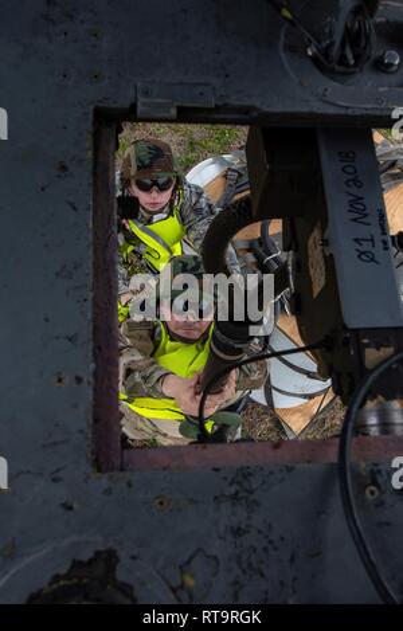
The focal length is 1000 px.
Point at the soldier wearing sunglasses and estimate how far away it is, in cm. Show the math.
Pixel: (157, 212)
Endpoints: (121, 320), (160, 141)
Apparent size = sqrt((160 - 121)**2 + (320 - 141)**2) = 183 px
True size ~ 78.7 cm
Depth = focal length * true size / apparent size = 1000 * 78.7 / 183 = 430.1 cm
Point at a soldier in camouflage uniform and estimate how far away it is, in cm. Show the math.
Pixel: (173, 368)
Endpoints: (156, 442), (199, 257)
Apparent size = sqrt((199 - 156)**2 + (442 - 257)**2) = 190 px
True size ~ 73.3 cm
Depth = focal length * true size / apparent size = 1000 * 73.3 / 190 = 385.8 cm
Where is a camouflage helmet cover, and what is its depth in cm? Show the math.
Pixel: (148, 160)
Endpoints: (122, 165), (171, 155)
Apparent size = sqrt((171 - 122)**2 + (165 - 155)**2) = 50 px
True size ~ 20.6 cm
Depth = focal length * true size / apparent size = 1000 * 20.6 / 50 = 412.0 cm
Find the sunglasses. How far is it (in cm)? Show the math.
Pixel: (153, 183)
Endpoints: (136, 184), (172, 183)
Apparent size = sqrt((172 - 136)**2 + (184 - 183)**2) = 36 px
True size ~ 15.3 cm
Depth = focal length * true size / apparent size = 1000 * 15.3 / 36 = 425.0 cm
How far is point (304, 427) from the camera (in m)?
4.155
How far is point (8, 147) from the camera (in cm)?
235.3
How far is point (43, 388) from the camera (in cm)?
226.8
